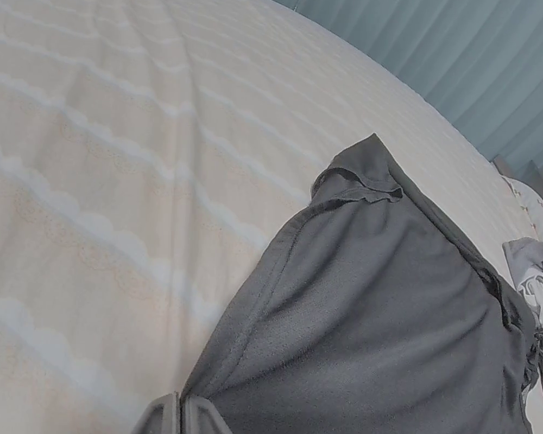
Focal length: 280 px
<question>Which of the surface at column 266, row 191 and the surface at column 25, row 307 is the camera farther from?</question>
<answer>The surface at column 266, row 191.</answer>
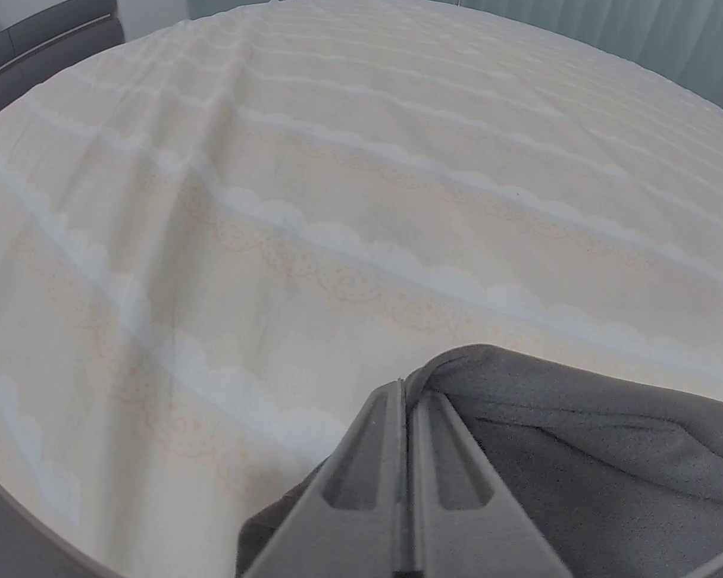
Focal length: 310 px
<question>Which of the surface at column 457, row 191 and the surface at column 497, row 36 is the camera farther from?</question>
<answer>The surface at column 497, row 36.</answer>
